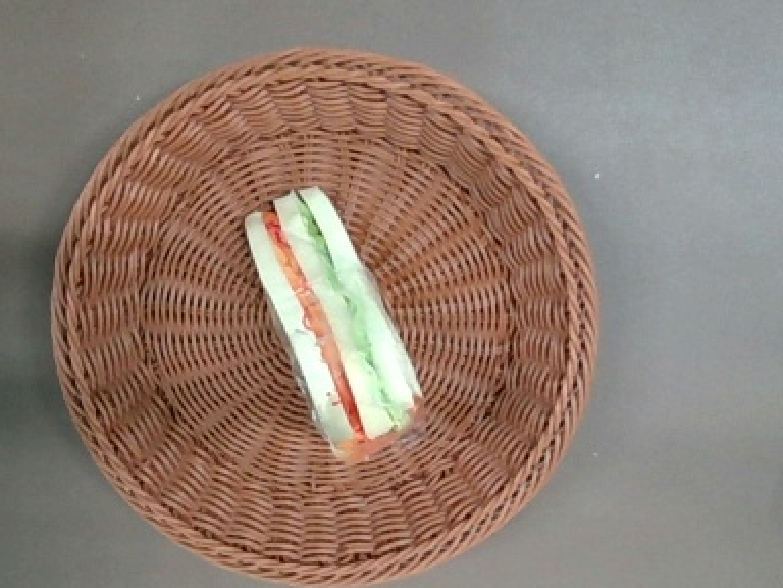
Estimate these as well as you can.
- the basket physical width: 293 mm
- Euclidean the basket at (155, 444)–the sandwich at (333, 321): 154 mm
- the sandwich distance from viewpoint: 384 mm
